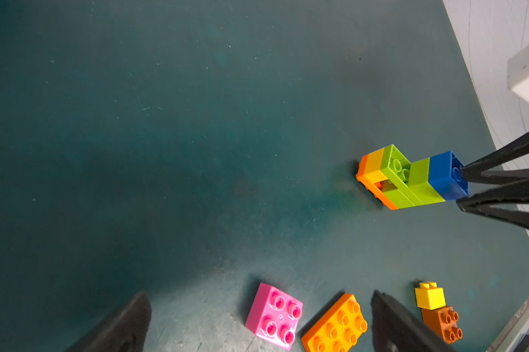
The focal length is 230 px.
[request] In terms of the image's left and right, which way does the magenta square go to reach the lime green brick at <419, 186>?
[reply] right
[request] Quick check: is the blue brick at <444, 176> on the right side of the gripper? (Y/N)
[reply] Y
[request] To be placed on the magenta square, does the lime green brick at <419, 186> have to go down or up in the frame?
[reply] down
[request] Moving the blue brick at <444, 176> toward the magenta square: up or down, as seen in the picture?
[reply] down
